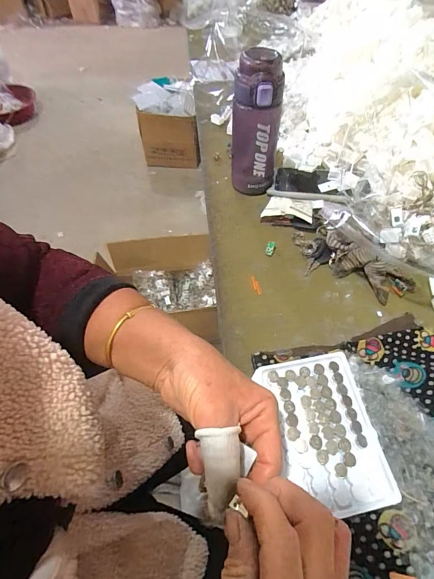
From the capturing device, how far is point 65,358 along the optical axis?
0.26 meters

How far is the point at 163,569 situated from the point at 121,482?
0.389 feet

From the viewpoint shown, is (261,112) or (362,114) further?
(362,114)

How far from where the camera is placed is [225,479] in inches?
8.52

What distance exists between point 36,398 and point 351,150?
56.4 centimetres

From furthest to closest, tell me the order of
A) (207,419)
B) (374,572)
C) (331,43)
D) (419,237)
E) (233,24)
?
(331,43) → (233,24) → (419,237) → (374,572) → (207,419)

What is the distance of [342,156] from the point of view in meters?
0.53

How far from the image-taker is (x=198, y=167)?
1.63 m

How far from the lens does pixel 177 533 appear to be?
1.363 ft

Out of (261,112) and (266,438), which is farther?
(261,112)

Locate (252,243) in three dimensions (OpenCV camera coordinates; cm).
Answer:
(5.5, -7.2, 47.2)

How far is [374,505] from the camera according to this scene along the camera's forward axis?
265 millimetres

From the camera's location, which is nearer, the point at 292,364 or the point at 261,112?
the point at 292,364

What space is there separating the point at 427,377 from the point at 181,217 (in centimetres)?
129.7

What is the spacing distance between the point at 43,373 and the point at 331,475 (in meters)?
0.25

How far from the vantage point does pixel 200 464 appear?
26.1 centimetres

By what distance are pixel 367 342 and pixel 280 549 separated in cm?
25.5

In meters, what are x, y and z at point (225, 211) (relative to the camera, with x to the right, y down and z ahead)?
(0.017, -0.131, 0.515)

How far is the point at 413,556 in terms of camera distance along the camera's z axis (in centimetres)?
27.3

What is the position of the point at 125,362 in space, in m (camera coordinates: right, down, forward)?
(-0.077, 0.061, 0.289)

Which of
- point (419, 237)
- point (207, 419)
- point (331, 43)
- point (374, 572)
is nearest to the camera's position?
point (207, 419)

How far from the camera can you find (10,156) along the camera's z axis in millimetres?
1784

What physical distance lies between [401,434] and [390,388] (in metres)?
0.04
